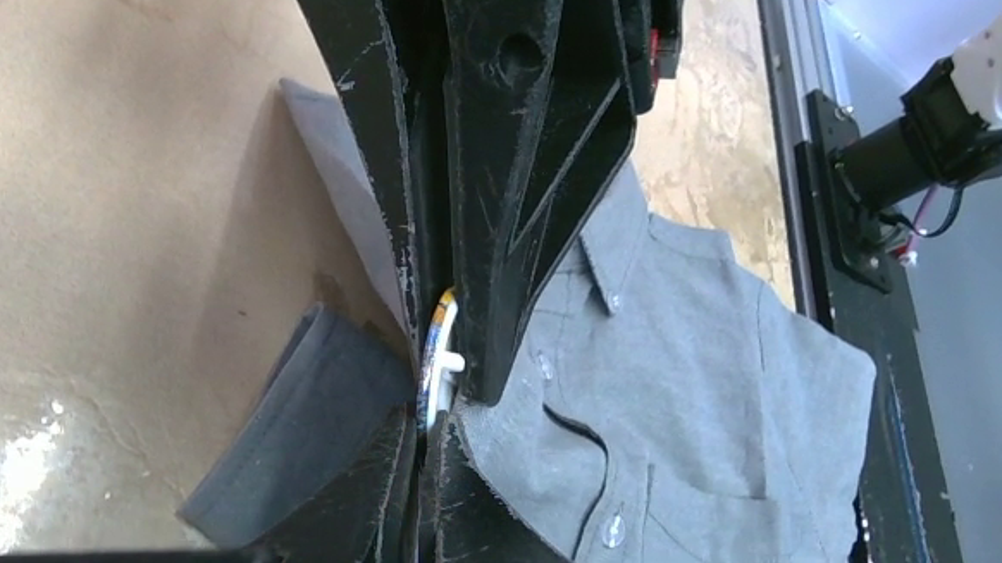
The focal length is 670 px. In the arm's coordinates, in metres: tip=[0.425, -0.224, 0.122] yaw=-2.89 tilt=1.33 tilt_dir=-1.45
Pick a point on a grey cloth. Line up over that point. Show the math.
Grey cloth: pixel (338, 381)
Spot straight below the gripper: (284, 500)
Offset right in the image ≈ 0.009 m
Offset up in the image ≈ 0.039 m
Image right, in the arm's axes = (cos(yaw), sin(yaw)) = (cos(-2.89), sin(-2.89)) = (-0.969, -0.249)
Image up, in the arm's axes = (-sin(yaw), cos(yaw)) = (0.249, -0.969)
Move = offset right × image right + offset up × image up = 0.009 × (-0.969, -0.249) + 0.039 × (0.249, -0.969) = (0.001, -0.040) m
Goal = tip + move = (0.425, -0.224) + (0.001, -0.040) = (0.426, -0.264) m
Length of the move = √(0.001² + (-0.040)²) = 0.040 m
Lined up before the move (within 0.02 m)? 0.040 ≥ 0.02, so no
